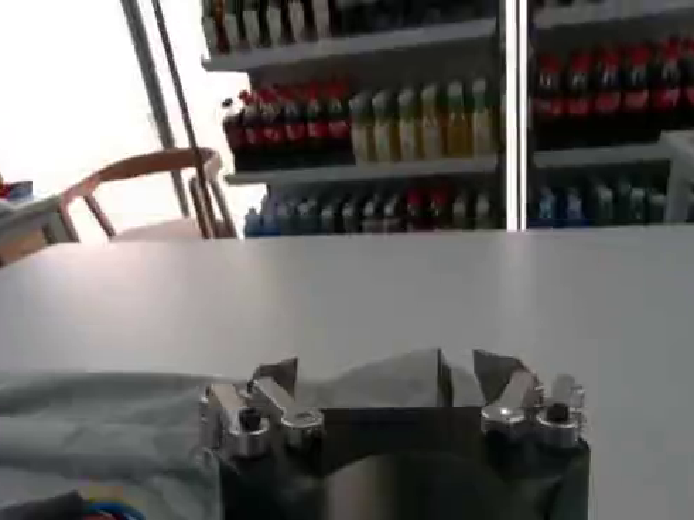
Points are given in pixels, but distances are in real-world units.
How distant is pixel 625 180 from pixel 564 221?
0.234 meters

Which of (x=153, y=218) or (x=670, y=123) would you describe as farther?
(x=153, y=218)

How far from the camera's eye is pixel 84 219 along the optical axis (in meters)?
2.603

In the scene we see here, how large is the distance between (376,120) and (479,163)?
328mm

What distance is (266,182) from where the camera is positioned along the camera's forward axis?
1580mm

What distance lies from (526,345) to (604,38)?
1375mm

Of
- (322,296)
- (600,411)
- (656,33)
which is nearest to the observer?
(600,411)

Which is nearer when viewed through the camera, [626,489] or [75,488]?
[626,489]

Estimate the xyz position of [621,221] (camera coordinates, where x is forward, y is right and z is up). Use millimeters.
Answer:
(1285, 784, 111)

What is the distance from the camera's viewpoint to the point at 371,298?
20.99 inches

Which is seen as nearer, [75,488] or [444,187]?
[75,488]

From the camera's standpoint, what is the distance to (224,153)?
7.479 feet

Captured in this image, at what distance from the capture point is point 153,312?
1.934 feet

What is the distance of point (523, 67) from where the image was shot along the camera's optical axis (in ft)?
3.644

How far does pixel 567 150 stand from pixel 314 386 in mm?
1127

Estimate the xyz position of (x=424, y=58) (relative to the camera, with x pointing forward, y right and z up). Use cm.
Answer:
(158.0, 26.5, 68.1)

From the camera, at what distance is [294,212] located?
62.69 inches

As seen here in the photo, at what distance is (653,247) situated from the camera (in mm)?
543

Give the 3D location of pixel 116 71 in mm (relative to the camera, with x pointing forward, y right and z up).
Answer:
(2278, -1080, 887)

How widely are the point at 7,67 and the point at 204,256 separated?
7.897 feet

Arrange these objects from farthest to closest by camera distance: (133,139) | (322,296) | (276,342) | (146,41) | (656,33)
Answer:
(133,139), (146,41), (656,33), (322,296), (276,342)

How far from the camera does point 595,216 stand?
1289 mm

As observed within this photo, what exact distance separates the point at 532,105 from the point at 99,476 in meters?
1.194
